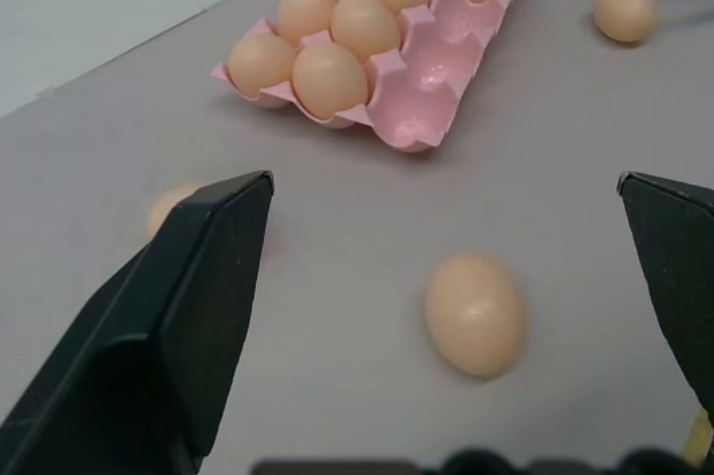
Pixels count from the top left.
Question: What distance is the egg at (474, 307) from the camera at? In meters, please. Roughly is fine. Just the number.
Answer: 0.19

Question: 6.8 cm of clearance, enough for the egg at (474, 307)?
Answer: Yep

